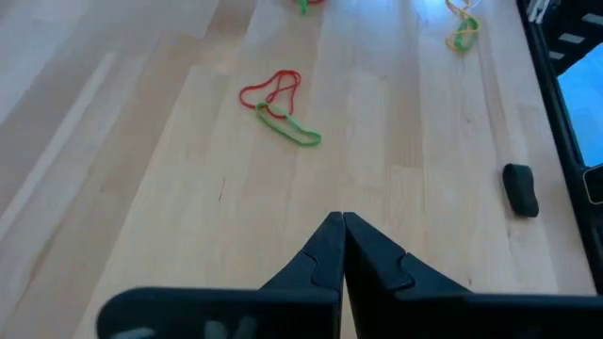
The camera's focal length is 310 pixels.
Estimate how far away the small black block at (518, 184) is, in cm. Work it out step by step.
Real size ≈ 5.9 cm
Endpoints: (515, 164), (525, 216)
Size in pixels = √((525 − 515)² + (216 − 164)²) = 53 px
Depth = focal length × real size ÷ size in pixels = 310 × 5.9 ÷ 53 = 34.5 cm
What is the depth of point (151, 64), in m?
0.345
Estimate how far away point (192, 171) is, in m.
0.297
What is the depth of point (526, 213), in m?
0.328
